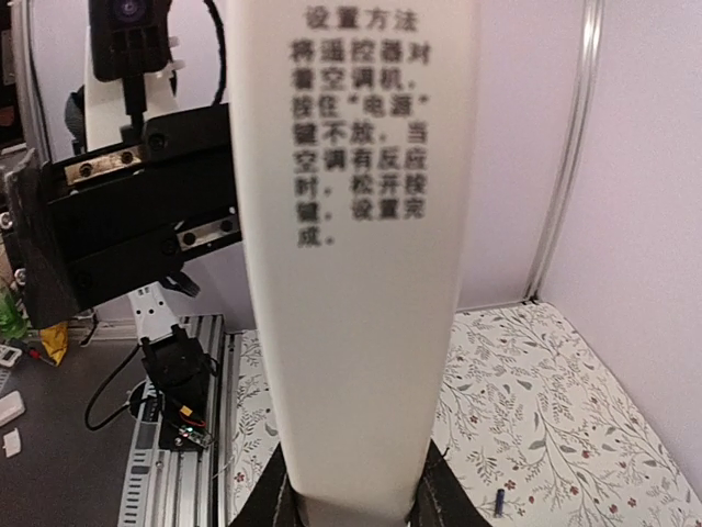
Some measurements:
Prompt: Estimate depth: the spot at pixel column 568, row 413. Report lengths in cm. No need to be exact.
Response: Around 53 cm

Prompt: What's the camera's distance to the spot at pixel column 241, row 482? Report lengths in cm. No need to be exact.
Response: Around 43 cm

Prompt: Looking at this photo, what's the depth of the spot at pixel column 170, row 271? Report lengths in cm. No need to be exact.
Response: Around 15 cm

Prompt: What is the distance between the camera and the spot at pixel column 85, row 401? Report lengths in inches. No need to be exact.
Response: Around 20 in

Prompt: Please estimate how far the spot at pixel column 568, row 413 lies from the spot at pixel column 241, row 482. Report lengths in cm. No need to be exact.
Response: Around 53 cm

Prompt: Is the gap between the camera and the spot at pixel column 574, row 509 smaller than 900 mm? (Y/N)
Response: Y

